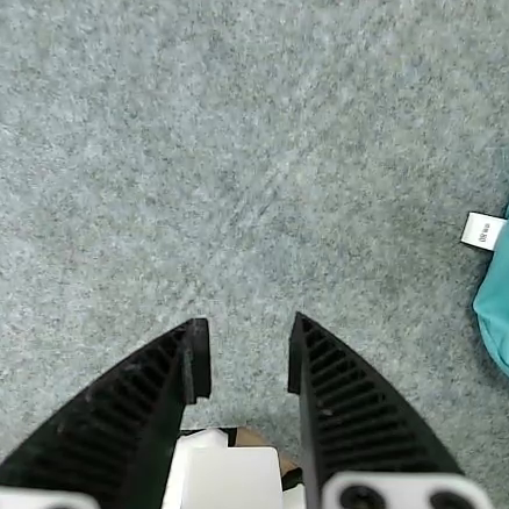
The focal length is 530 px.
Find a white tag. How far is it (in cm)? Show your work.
Position in the image: (482, 231)
Edges: (477, 247), (487, 215)
Span in pixels = √((487 - 477)² + (247 - 215)²) = 34 px
Physical span ≈ 1.4 cm
Depth = focal length · physical span / span in pixels = 530 · 1.4 / 34 = 21.8 cm
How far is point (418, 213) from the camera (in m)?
0.234
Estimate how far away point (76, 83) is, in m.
0.222
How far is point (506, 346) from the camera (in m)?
0.232
